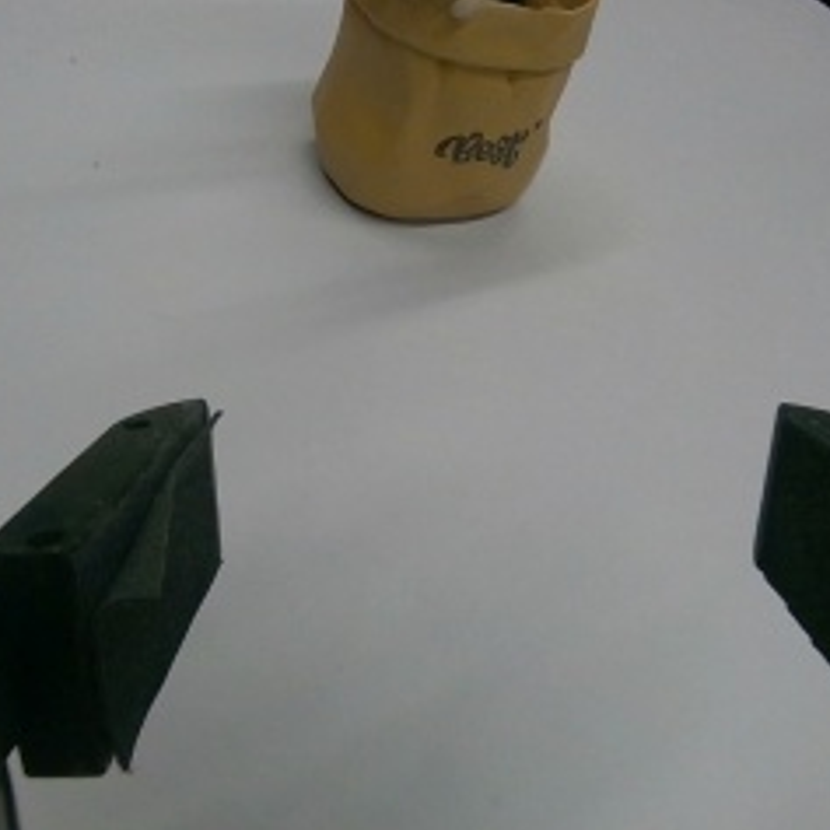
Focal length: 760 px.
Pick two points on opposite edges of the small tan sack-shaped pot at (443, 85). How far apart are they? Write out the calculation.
Real span ≈ 8.0 cm
Edges: (316, 106), (555, 106)
Span in pixels = 555 - 316 = 239 px
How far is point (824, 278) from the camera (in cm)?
31.7
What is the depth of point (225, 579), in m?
0.172
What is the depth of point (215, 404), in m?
0.202
